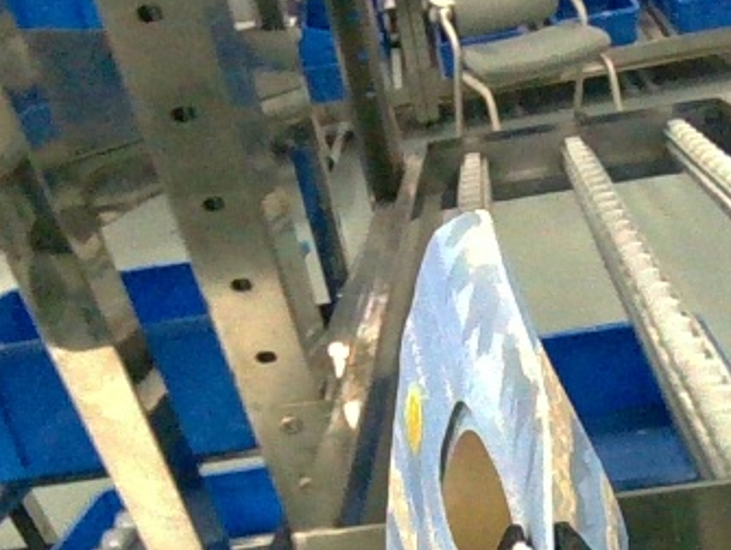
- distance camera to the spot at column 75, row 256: 0.463 m.
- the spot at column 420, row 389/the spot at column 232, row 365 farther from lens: The spot at column 232, row 365.
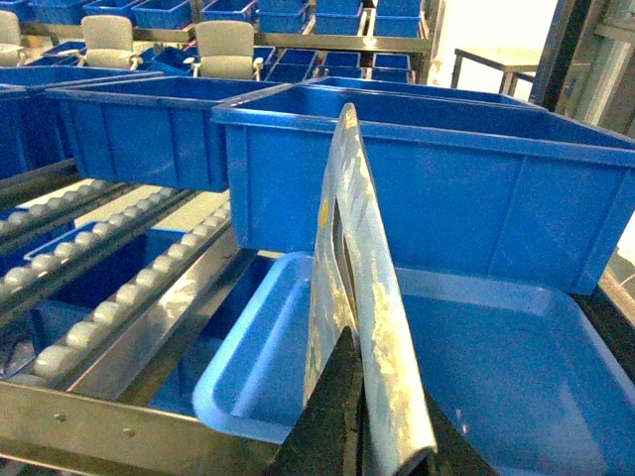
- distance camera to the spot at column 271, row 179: 0.427 m.
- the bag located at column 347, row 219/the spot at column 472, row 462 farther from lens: The bag located at column 347, row 219.
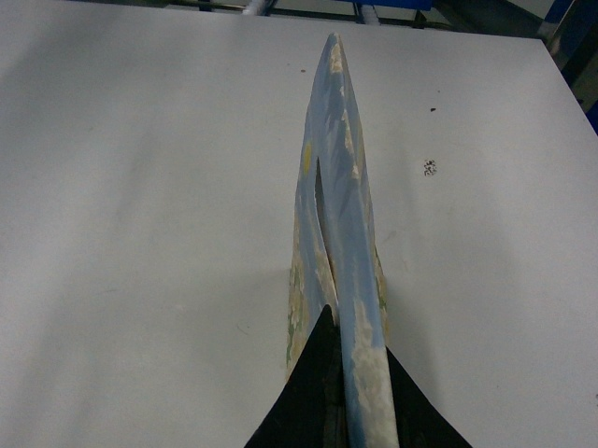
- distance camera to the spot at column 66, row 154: 0.280 m.
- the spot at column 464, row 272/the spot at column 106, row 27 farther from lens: The spot at column 106, row 27.
